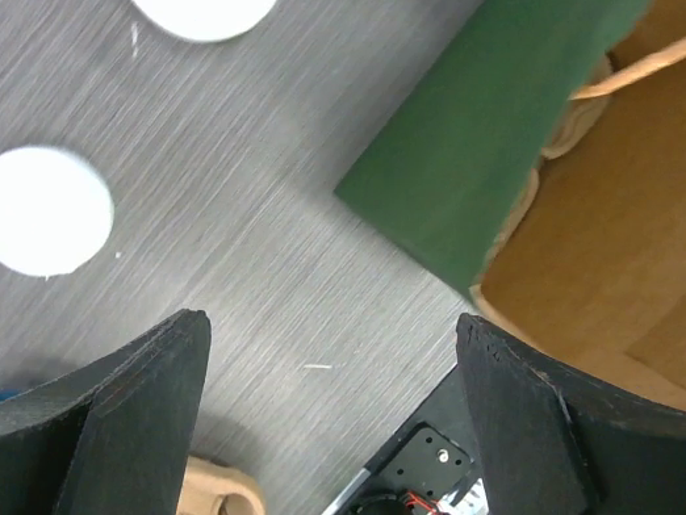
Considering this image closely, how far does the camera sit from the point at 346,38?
0.39 m

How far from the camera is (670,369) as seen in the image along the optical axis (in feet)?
0.73

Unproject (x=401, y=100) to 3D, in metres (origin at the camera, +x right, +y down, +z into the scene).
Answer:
(0.046, -0.125, 0.410)

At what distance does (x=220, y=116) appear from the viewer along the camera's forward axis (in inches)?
15.31

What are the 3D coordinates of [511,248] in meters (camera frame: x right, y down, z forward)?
(0.125, -0.006, 0.381)

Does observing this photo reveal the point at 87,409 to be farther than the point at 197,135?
No

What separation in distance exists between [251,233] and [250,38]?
0.481ft

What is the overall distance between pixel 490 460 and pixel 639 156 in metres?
0.28

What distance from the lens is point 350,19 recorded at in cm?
38.9

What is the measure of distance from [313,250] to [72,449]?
0.35 meters

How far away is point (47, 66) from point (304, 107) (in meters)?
0.18

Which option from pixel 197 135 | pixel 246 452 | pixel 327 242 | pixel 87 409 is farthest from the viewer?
pixel 246 452

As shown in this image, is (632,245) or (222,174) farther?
(222,174)

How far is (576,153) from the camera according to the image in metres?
0.38

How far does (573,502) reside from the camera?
7.5 cm

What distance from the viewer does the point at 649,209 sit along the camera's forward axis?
0.29m

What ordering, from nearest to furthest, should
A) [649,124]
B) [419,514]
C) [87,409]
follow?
[87,409]
[649,124]
[419,514]

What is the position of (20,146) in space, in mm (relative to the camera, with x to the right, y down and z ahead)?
(-234, -80, 370)

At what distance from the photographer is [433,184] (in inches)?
9.46

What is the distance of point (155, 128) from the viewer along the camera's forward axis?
15.08 inches

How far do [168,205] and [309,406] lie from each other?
0.21 m

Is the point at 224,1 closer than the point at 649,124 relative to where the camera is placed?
Yes

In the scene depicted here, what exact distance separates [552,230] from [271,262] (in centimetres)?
21.4
